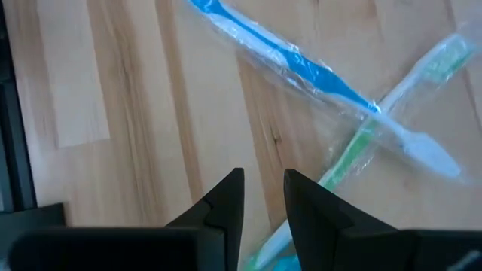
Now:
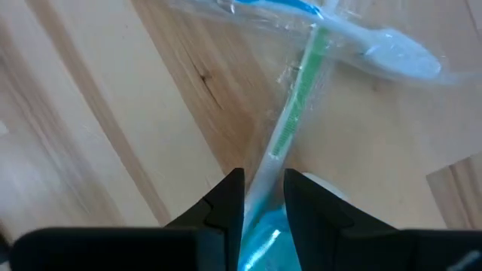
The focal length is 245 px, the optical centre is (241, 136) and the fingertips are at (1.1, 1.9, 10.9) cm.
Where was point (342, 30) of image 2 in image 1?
[389, 126]
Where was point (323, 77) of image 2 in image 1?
[366, 158]
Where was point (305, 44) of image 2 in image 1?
[358, 127]
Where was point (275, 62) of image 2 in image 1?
[331, 137]
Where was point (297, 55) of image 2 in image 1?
[350, 135]
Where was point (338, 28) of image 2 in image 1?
[386, 123]
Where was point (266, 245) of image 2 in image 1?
out of view
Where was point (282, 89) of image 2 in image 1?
[331, 155]
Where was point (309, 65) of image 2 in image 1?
[357, 144]
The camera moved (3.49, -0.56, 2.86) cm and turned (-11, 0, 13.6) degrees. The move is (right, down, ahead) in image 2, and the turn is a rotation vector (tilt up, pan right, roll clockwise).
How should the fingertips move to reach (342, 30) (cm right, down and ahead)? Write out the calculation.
Match in image 1: (389, 126)
Lens distortion: small
Corrected for the turn = (389, 126) rotated by (11, 0, -13.6) degrees = (383, 42)
Shift in x = 383 - 342 = 41 px
Pixels from centre = 383 - 241 = 142 px
Depth = (focal length * move right - pixels from centre * move ahead) / shift = (245 * 3.49 - 142 * 2.86) / 41 = (855.05 - 406.12) / 41 = 448.93 / 41 = 10.9 cm
Right of the camera = (x - centre x) * depth / focal length = (342 - 241) * 10.9 / 245 = 4.5 cm
Down from the camera = (y - centre y) * depth / focal length = (30 - 136) * 10.9 / 245 = -4.7 cm
Offset = (right, down, depth) - fingertips = (4.5, -4.7, 10.9) - (1.1, 1.9, 10.9) = (3.4, -6.6, 0.0) cm
Would the fingertips close on that exact spot? no
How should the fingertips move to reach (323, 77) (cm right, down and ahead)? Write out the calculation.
Match in image 1: (366, 158)
Lens distortion: small
Corrected for the turn = (366, 158) rotated by (11, 0, -13.6) degrees = (364, 81)
Shift in x = 364 - 323 = 41 px
Pixels from centre = 364 - 241 = 123 px
Depth = (focal length * move right - pixels from centre * move ahead) / shift = (245 * 3.49 - 123 * 2.86) / 41 = (855.05 - 351.78) / 41 = 503.27 / 41 = 12.3 cm
Right of the camera = (x - centre x) * depth / focal length = (323 - 241) * 12.3 / 245 = 4.1 cm
Down from the camera = (y - centre y) * depth / focal length = (77 - 136) * 12.3 / 245 = -3.0 cm
Offset = (right, down, depth) - fingertips = (4.1, -3.0, 12.3) - (1.1, 1.9, 10.9) = (3.0, -4.9, 1.4) cm
Would the fingertips close on that exact spot? no
